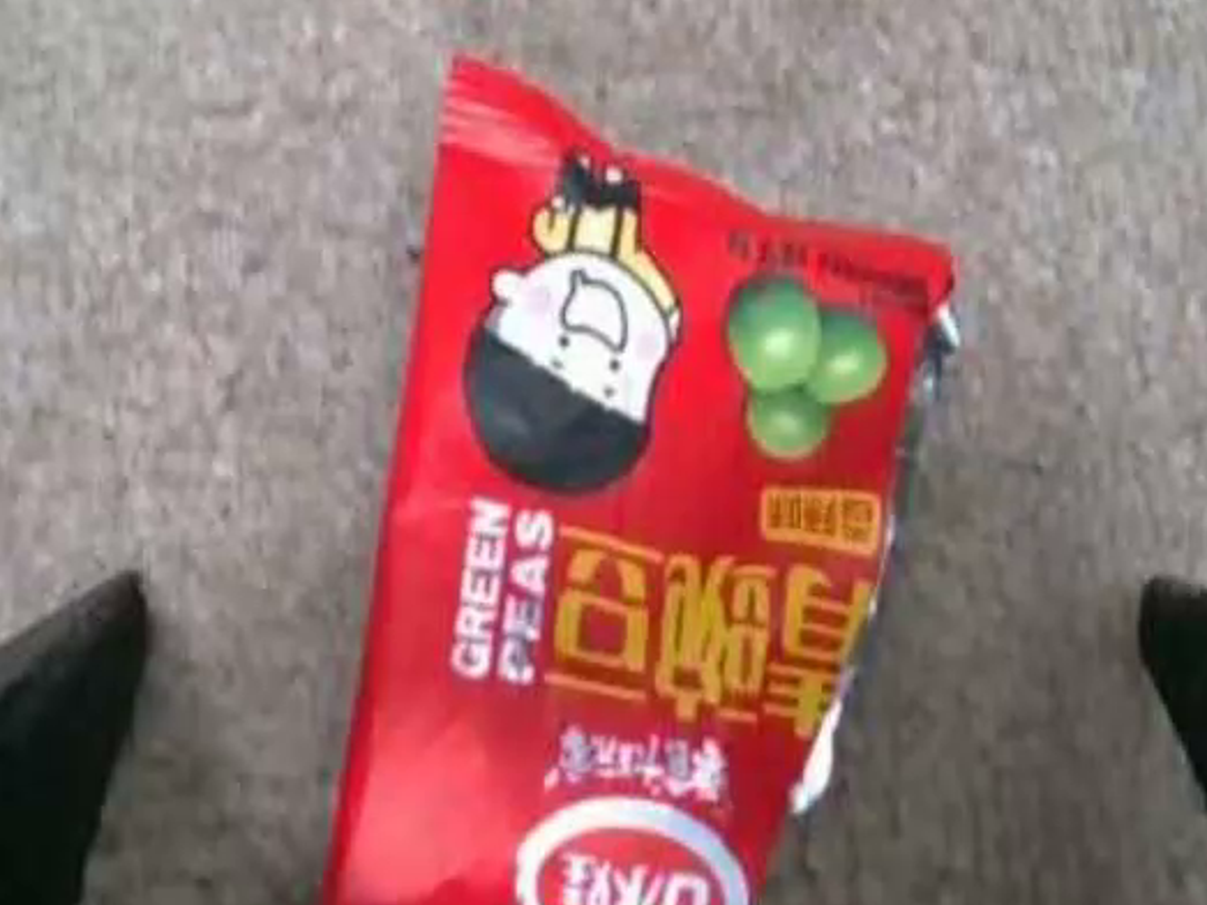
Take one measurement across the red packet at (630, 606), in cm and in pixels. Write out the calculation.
True size ≈ 4.4 cm
Endpoints: (379, 555), (849, 651)
Size in pixels = sqrt((849 - 379)^2 + (651 - 555)^2) = 480 px
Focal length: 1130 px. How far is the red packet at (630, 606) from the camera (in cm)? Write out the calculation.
Distance from the camera = focal length * true size / size in pixels = 1130 * 4.4 / 480 = 10.4 cm
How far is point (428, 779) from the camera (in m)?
0.102
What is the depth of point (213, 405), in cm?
12.2
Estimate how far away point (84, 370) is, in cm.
12.2
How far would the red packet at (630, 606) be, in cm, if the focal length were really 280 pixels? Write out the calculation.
Distance from the camera = focal length * true size / size in pixels = 280 * 4.4 / 480 = 2.6 cm
